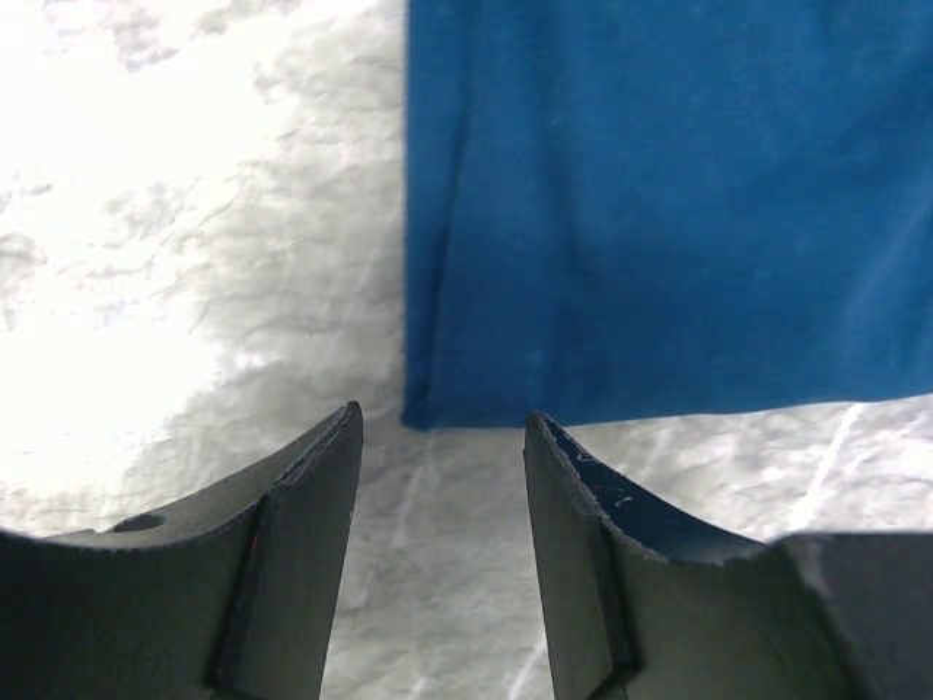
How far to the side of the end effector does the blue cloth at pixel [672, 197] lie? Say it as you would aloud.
right seven centimetres
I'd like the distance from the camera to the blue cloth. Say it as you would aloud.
seventeen centimetres
